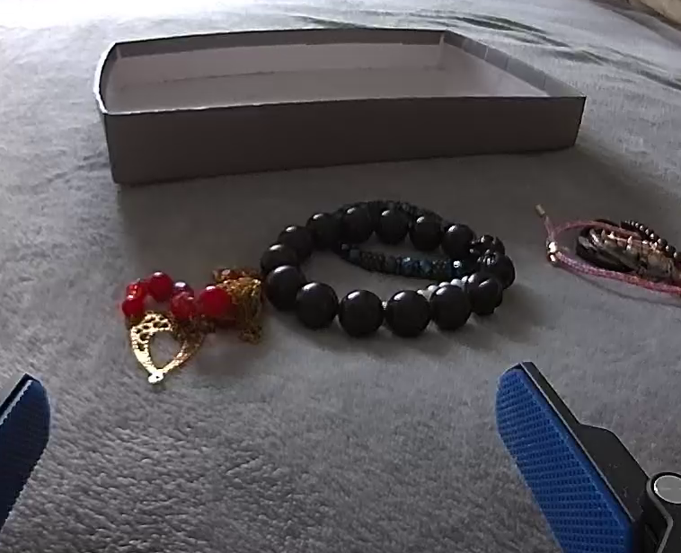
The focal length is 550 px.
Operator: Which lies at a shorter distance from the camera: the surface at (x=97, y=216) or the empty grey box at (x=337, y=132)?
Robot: The surface at (x=97, y=216) is nearer.
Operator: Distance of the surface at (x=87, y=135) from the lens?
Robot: Approximately 12.3 inches.
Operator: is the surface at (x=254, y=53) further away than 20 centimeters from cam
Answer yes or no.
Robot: yes
